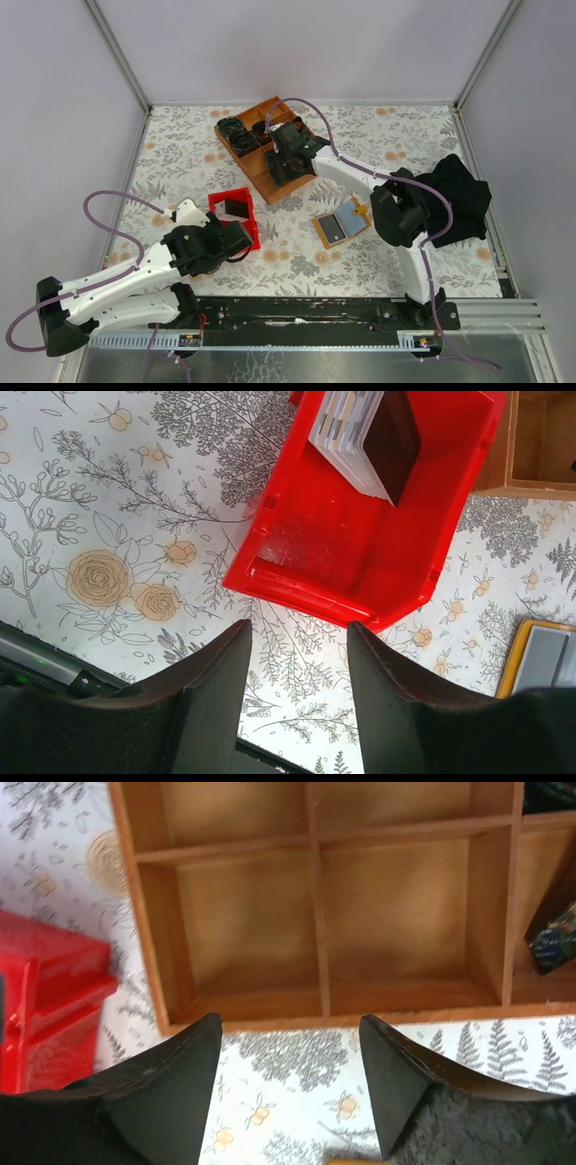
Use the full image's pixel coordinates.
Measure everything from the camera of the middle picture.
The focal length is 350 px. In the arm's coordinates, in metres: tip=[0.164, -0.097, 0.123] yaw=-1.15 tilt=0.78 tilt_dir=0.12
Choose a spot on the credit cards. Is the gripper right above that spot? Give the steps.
Credit cards: at (353, 440)
Going straight down, the gripper lands at: (266, 598)
Error right in the picture ~ 0.051 m
Error up in the picture ~ 0.099 m
Picture right, in the arm's axes = (cos(yaw), sin(yaw)) = (cos(-1.15), sin(-1.15)) = (0.408, -0.913)
Picture up, in the arm's axes = (-sin(yaw), cos(yaw)) = (0.913, 0.408)
Move = error right * picture right + error up * picture up = 0.051 * (0.408, -0.913) + 0.099 * (0.913, 0.408) = (0.111, -0.006) m
Goal = tip + move = (0.164, -0.097) + (0.111, -0.006) = (0.275, -0.103) m
Length of the move = sqrt(0.111**2 + (-0.006)**2) = 0.111 m
Lined up (within 0.02 m)? 0.111 >= 0.02, so no
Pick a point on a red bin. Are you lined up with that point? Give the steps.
Red bin: at (340, 551)
Going straight down, the gripper lands at: (266, 598)
Error right in the picture ~ 0.066 m
Error up in the picture ~ 0.030 m
Picture right, in the arm's axes = (cos(yaw), sin(yaw)) = (cos(-1.15), sin(-1.15)) = (0.408, -0.913)
Picture up, in the arm's axes = (-sin(yaw), cos(yaw)) = (0.913, 0.408)
Move = error right * picture right + error up * picture up = 0.066 * (0.408, -0.913) + 0.030 * (0.913, 0.408) = (0.054, -0.048) m
Goal = tip + move = (0.164, -0.097) + (0.054, -0.048) = (0.218, -0.145) m
Length of the move = sqrt(0.054**2 + (-0.048)**2) = 0.072 m
Lined up (within 0.02 m)? 0.072 >= 0.02, so no
